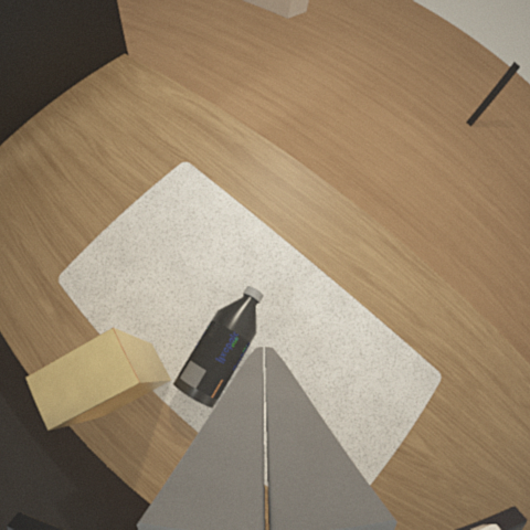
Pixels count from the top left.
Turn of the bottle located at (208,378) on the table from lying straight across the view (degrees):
61
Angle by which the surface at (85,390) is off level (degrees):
0
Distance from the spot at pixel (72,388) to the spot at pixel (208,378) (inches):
7.2
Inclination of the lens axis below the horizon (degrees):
70
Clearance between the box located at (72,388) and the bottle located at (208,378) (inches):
0.4
